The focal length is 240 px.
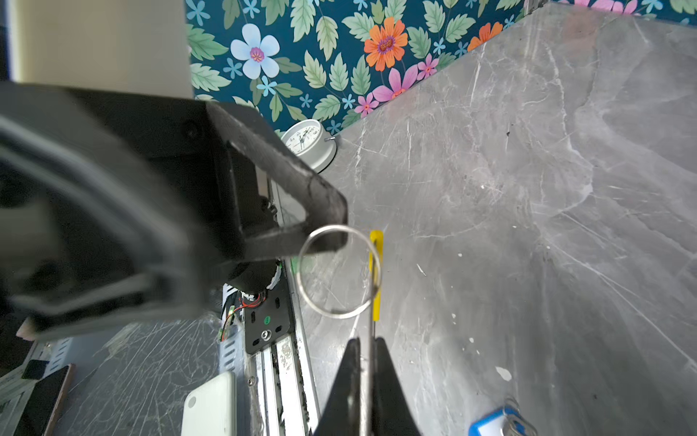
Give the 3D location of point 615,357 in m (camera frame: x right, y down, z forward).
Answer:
(0.217, 0.121, 0.213)

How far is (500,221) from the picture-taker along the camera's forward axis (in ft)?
1.027

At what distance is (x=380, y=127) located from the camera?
509 mm

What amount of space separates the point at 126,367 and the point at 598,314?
62.9cm

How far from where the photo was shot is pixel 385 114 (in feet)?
1.726

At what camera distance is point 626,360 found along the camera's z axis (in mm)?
209

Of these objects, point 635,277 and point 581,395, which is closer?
point 581,395

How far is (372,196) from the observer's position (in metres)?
0.413

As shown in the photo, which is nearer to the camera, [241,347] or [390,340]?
[390,340]

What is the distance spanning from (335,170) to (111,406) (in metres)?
0.477

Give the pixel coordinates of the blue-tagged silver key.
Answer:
(494,422)

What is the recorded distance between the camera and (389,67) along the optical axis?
1.910ft

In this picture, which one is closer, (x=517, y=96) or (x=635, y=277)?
(x=635, y=277)

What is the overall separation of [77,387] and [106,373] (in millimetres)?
56

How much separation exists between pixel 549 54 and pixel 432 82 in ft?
0.694

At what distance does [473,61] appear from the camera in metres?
0.523

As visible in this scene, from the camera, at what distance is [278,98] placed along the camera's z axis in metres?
0.540

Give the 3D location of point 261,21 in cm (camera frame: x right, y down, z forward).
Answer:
(-19.1, -32.4, 44.8)
